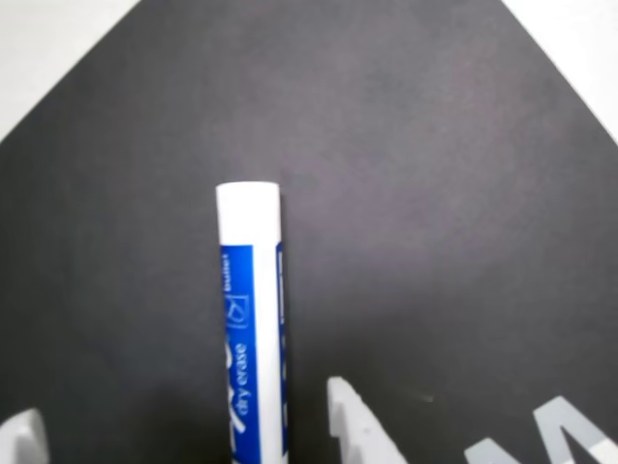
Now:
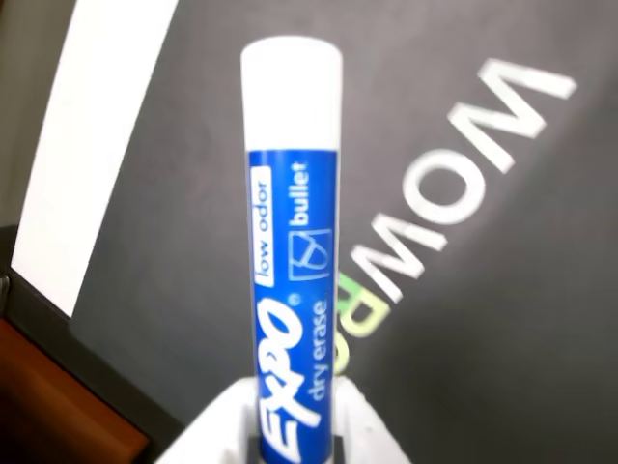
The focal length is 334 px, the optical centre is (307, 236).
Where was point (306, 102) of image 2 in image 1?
moved
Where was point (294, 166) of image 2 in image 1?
moved
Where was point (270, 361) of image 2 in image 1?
moved
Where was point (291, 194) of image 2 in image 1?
moved
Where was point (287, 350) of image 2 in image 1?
moved
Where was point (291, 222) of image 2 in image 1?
moved
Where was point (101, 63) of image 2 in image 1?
out of view
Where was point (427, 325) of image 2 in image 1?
out of view
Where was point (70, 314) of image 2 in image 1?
out of view
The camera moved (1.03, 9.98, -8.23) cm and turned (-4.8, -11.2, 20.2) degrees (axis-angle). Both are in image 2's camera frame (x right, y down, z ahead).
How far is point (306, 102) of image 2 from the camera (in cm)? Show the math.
Same point in image 1: it moved, so can't triangulate
Depth by eye ≈ 6.8 cm
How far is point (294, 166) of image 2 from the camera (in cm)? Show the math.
Same point in image 1: it moved, so can't triangulate
Depth by eye ≈ 7.0 cm
